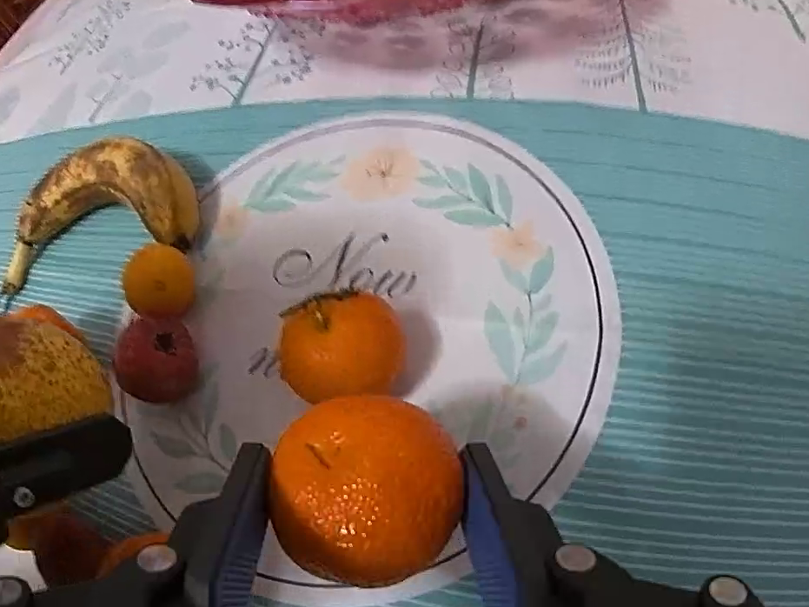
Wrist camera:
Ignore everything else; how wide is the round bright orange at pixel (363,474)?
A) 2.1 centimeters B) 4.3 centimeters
B
